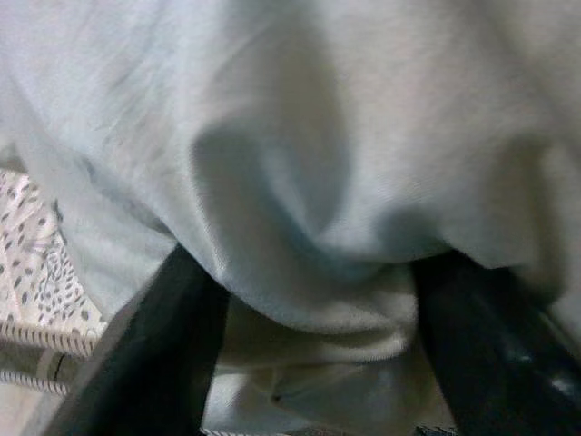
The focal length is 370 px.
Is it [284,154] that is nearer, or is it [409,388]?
[284,154]

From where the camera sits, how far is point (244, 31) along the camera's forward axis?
0.198 ft

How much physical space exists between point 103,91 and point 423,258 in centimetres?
7.4

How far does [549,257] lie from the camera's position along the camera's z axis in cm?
6.6

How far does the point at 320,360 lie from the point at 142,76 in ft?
0.238

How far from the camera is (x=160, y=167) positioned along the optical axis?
0.221 feet

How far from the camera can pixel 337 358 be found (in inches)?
3.36

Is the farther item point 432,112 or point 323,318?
point 323,318

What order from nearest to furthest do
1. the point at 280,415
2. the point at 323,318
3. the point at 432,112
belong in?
the point at 432,112
the point at 323,318
the point at 280,415

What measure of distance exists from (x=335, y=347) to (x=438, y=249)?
3.3cm

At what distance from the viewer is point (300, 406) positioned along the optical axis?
0.307ft

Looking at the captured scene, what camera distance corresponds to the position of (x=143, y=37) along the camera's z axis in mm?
71

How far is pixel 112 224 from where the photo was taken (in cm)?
11.0

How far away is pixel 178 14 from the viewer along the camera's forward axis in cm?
6.6

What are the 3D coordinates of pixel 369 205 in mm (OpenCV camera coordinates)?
(13, -1, 61)

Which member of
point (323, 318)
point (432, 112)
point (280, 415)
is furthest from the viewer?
point (280, 415)

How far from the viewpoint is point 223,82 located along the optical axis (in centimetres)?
6.1

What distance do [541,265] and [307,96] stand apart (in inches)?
2.02

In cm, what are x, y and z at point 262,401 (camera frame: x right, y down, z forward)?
(-0.7, 4.9, 9.7)

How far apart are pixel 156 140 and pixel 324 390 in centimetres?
7.1

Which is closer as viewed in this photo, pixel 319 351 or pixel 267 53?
pixel 267 53

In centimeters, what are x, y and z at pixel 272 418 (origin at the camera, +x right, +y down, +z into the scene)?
(-0.5, 5.4, 9.9)
